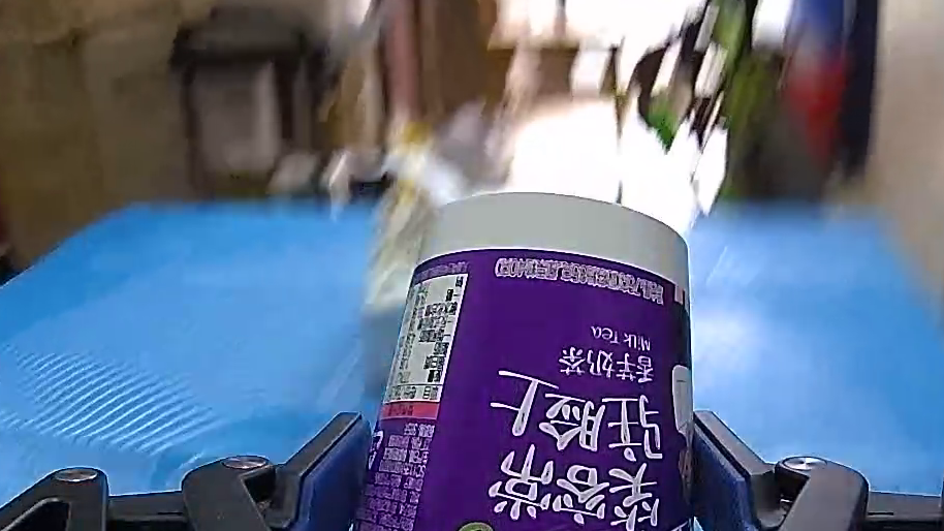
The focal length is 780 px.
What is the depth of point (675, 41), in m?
1.495
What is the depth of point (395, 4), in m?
1.793
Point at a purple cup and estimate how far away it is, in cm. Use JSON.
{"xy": [530, 436], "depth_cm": 10.2}
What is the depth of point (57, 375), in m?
0.391
